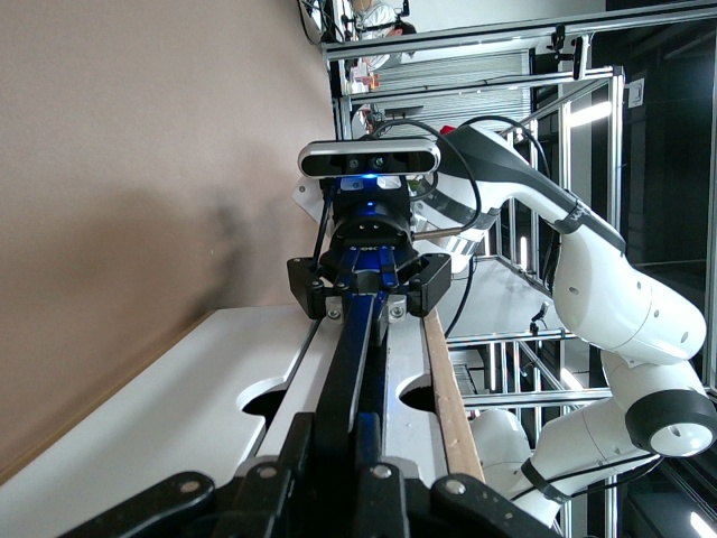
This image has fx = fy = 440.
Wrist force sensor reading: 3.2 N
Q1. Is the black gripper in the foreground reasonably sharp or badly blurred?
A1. Reasonably sharp

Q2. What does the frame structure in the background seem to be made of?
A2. Silvery metal bars

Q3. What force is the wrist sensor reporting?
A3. 3.2 N

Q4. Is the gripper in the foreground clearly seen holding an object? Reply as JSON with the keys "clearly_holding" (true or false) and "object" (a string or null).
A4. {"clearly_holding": false, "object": null}

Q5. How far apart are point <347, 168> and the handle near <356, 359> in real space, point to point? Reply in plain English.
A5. Somewhere around 6.7 inches.

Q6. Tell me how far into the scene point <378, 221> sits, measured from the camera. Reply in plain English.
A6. Roughly 13.2 inches from the viewpoint.

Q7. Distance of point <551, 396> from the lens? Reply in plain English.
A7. Roughly 54.9 inches.

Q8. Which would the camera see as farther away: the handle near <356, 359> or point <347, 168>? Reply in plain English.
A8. The farther one is point <347, 168>.

